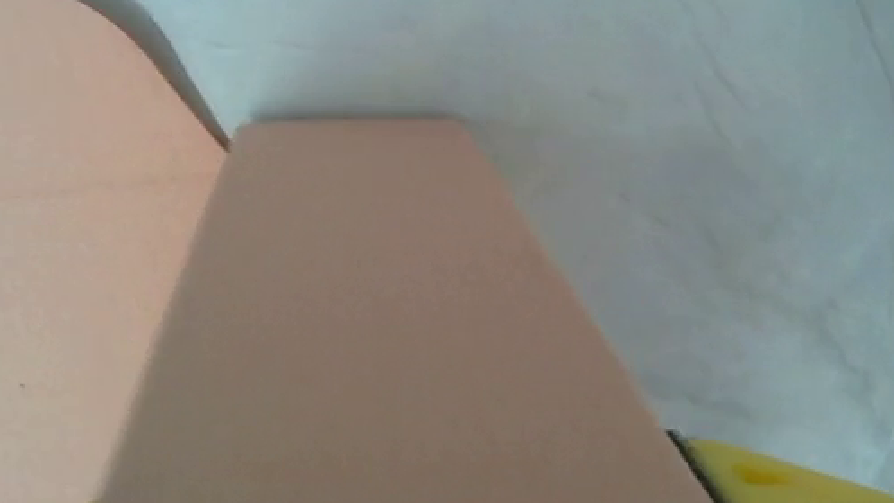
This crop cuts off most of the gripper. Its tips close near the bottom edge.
Under 5.3 cm from my fingertips to the paper box at pixel [388, 439]? (yes/no) Yes.
